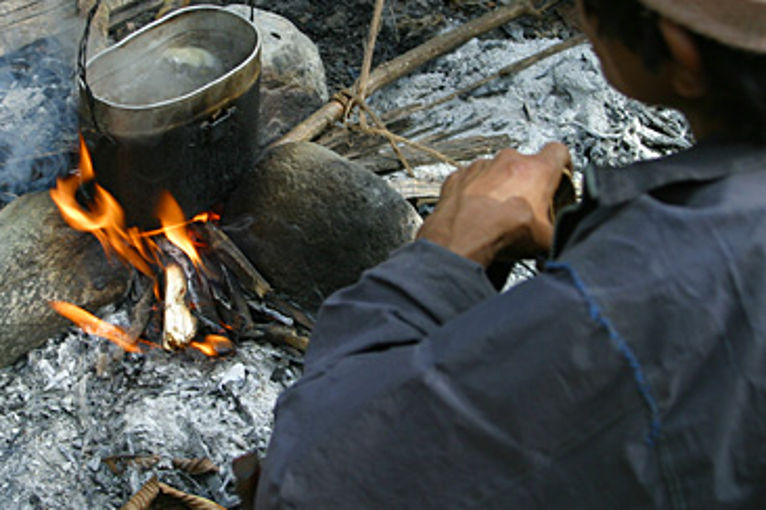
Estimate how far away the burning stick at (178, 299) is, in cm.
304.1
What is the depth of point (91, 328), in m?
3.059
